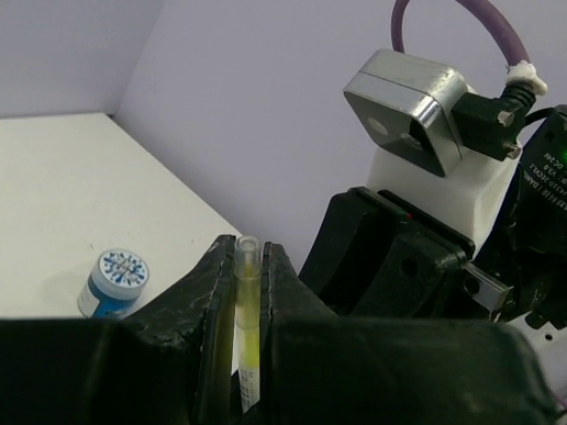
What's the range from the camera to point (351, 169)?
Options: 30 inches | 52 inches
Answer: 30 inches
quick check: point (264, 85) or point (421, 148) closer to cam?
Options: point (421, 148) | point (264, 85)
Answer: point (421, 148)
Give the 3D distance separating point (351, 169) and point (454, 112).
Options: 6 inches | 25 inches | 12 inches | 51 inches
Answer: 25 inches
Depth to point (479, 134), please.
Options: 11 inches | 6 inches
Answer: 6 inches
Let me check the distance from point (190, 93) to point (264, 85).
Options: 6 inches | 3 inches | 13 inches | 2 inches
Answer: 6 inches
